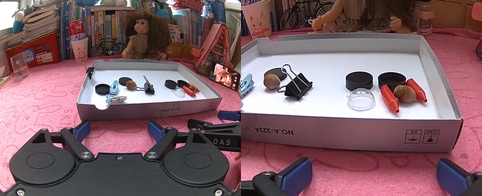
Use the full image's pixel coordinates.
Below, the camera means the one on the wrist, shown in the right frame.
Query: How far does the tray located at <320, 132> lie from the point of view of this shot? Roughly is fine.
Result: 0.17 m
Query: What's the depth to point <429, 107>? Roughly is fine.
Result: 0.22 m
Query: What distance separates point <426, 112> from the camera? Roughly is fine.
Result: 0.22 m
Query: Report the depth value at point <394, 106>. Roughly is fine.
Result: 0.22 m
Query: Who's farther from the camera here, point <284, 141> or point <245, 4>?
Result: point <245, 4>
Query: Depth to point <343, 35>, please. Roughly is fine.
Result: 0.36 m
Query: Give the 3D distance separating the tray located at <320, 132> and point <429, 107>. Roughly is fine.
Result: 0.12 m
